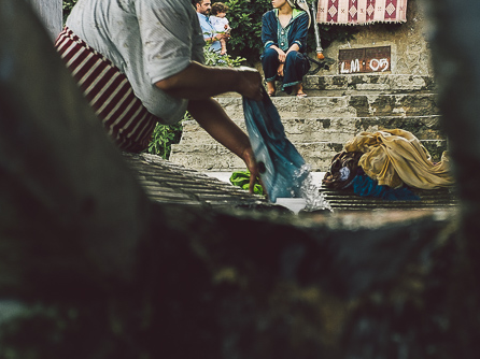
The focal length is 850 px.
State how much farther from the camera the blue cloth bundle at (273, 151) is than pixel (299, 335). Approximately 104 cm
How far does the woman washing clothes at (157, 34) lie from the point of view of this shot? Approximately 298 cm
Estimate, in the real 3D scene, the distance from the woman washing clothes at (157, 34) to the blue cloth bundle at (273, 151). Approximately 65 cm
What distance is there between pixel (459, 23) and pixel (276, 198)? Approximately 155 cm
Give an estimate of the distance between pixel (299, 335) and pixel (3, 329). Approximately 77 cm
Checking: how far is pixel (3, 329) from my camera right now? Approximately 221 cm
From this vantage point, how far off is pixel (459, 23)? Approximately 186 cm
